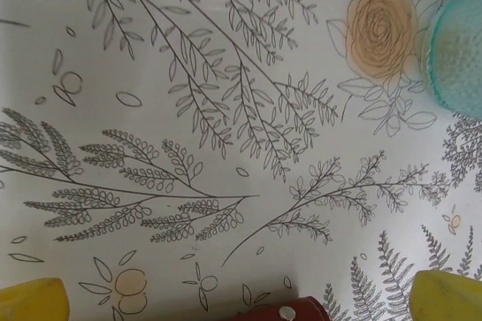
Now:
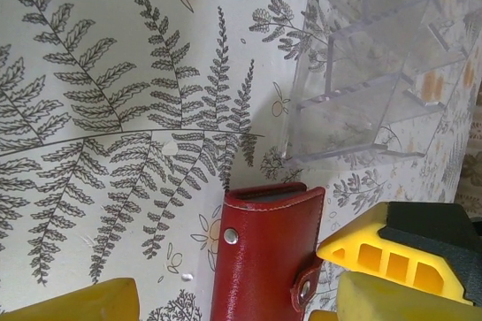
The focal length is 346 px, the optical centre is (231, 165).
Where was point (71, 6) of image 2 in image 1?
[399, 253]
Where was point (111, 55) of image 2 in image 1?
[410, 272]
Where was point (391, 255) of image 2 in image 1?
out of view
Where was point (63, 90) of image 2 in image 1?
[386, 296]
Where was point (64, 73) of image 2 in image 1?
[389, 287]
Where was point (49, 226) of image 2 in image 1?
out of view
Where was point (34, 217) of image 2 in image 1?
out of view
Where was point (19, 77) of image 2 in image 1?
[372, 294]
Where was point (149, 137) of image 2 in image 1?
hidden
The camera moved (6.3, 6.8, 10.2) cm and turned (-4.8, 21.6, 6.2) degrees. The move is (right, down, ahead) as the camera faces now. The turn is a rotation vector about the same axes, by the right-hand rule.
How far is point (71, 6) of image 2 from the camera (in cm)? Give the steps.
Match in image 1: (399, 253)
Lens distortion: small
Corrected for the turn = (399, 253) rotated by (4.8, -21.6, -6.2) degrees = (262, 205)
Disparity in y = 205 - 6 = 199 px
Pixels from centre = 205 - 165 = 40 px
Depth = (focal length · move down - pixels from centre · move ahead) / disparity = (346 · 6.8 - 40 · 10.2) / 199 = (2352.8 - 408) / 199 = 1944.8 / 199 = 9.8 cm
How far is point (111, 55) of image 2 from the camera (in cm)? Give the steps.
Match in image 1: (410, 272)
Lens distortion: small
Corrected for the turn = (410, 272) rotated by (4.8, -21.6, -6.2) degrees = (272, 220)
Disparity in y = 220 - 55 = 165 px
Pixels from centre = 220 - 165 = 55 px
Depth = (focal length · move down - pixels from centre · move ahead) / disparity = (346 · 6.8 - 55 · 10.2) / 165 = (2352.8 - 561) / 165 = 1791.8 / 165 = 10.9 cm
